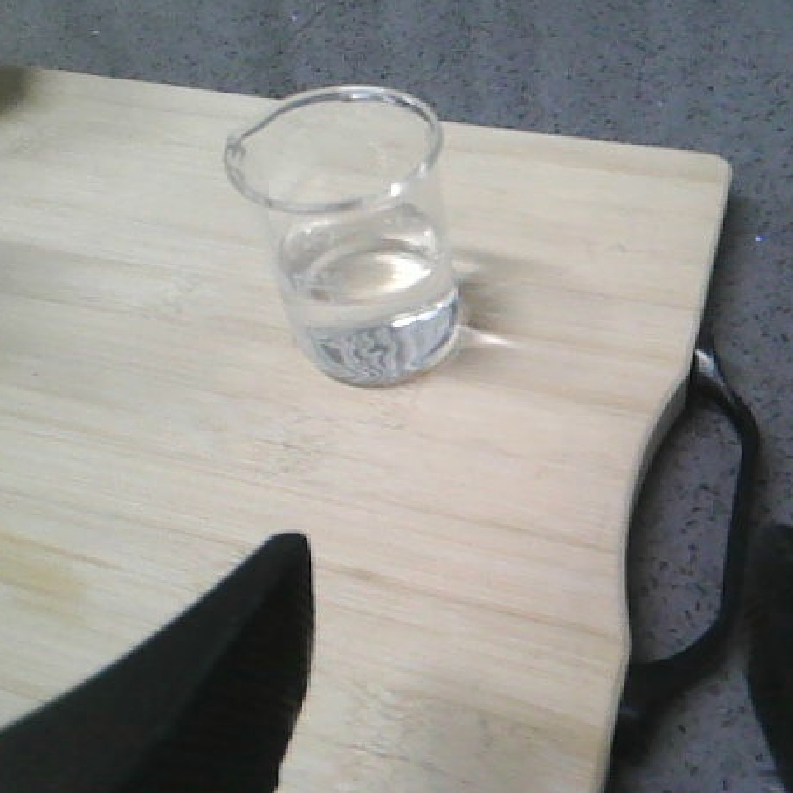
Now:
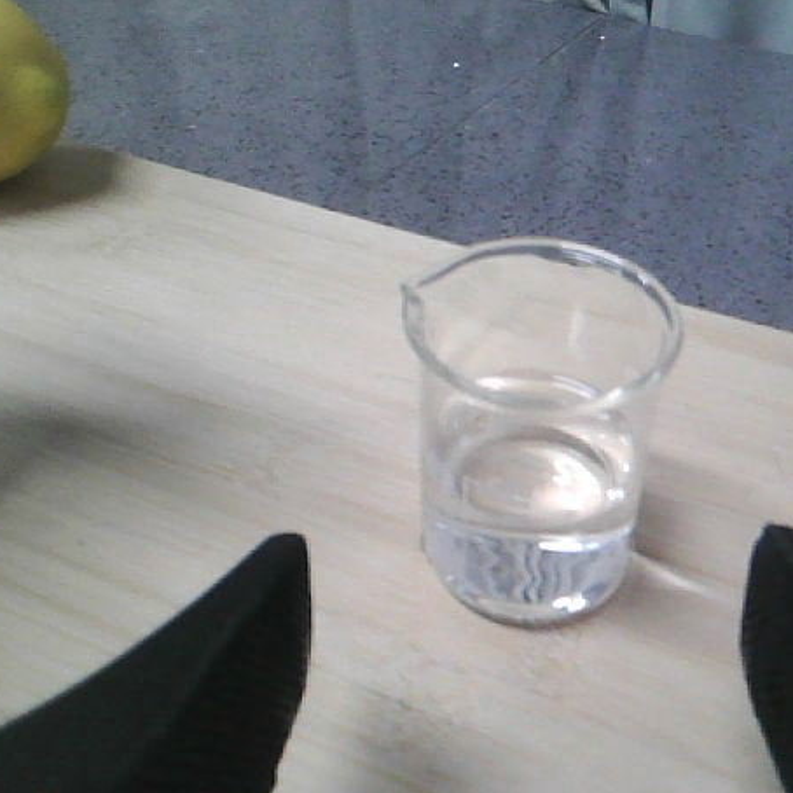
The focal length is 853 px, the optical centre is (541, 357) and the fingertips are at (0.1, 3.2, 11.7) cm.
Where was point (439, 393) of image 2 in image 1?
[279, 225]
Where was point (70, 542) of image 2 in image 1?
[27, 374]
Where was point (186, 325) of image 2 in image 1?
[100, 206]
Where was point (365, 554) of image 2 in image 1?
[255, 354]
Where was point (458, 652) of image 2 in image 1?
[327, 408]
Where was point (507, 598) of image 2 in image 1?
[362, 368]
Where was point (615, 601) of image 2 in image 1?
[447, 361]
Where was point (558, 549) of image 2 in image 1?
[392, 325]
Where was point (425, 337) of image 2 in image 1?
[249, 179]
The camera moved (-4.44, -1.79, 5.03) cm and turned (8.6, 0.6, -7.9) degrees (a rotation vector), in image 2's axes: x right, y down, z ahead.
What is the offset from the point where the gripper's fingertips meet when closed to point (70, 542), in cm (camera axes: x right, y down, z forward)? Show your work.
In image 1: (27, 374)
Lens distortion: small
Corrected for the turn = (27, 374) rotated by (-8.6, -0.6, 7.9) degrees = (4, 430)
Disparity in y = 430 - 542 = -112 px
Pixels from centre = 430 - 357 = 73 px
Depth = (focal length · move down - pixels from centre · move ahead) / disparity = (853 · (-1.79) - 73 · 5.03) / (-112) = (-1526.87 - 367.19) / (-112) = -1894.06 / (-112) = 16.9 cm
Right of the camera = (x - centre x) · depth / focal length = (70 - 541) · 16.9 / 853 = -9.3 cm
Down from the camera = (y - centre y) · depth / focal length = (542 - 357) · 16.9 / 853 = 3.7 cm
From the fingertips = (right, down, depth) - fingertips = (-9.3, 3.7, 16.9) - (0.1, 3.2, 11.7) = (-9.4, 0.5, 5.2) cm
Between the fingers? no
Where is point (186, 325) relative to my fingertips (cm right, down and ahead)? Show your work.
In image 1: (100, 206)
Lens distortion: small
Corrected for the turn = (100, 206) rotated by (-8.6, -0.6, 7.9) degrees = (114, 276)
Disparity in x = 114 - 186 = -72 px
Pixels from centre = 114 - 541 = -427 px
Depth = (focal length · move right - pixels from centre · move ahead) / disparity = (853 · (-4.44) - (-427) · 5.03) / (-72) = (-3787.32 - (-2147.81)) / (-72) = -1639.51 / (-72) = 22.8 cm
Right of the camera = (x - centre x) · depth / focal length = (186 - 541) · 22.8 / 853 = -9.5 cm
Down from the camera = (y - centre y) · depth / focal length = (325 - 357) · 22.8 / 853 = -0.9 cm
From the fingertips = (right, down, depth) - fingertips = (-9.5, -0.9, 22.8) - (0.1, 3.2, 11.7) = (-9.6, -4.1, 11.1) cm
Between the fingers? no
